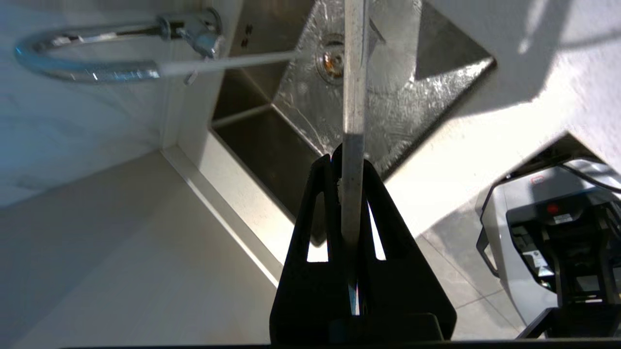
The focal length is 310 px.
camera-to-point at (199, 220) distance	789 mm
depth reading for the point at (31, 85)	484 mm
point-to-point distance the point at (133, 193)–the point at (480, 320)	1452 mm
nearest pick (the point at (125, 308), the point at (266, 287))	The point at (125, 308)
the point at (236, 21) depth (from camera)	561 mm
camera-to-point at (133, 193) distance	762 mm
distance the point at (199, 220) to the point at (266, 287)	240 mm
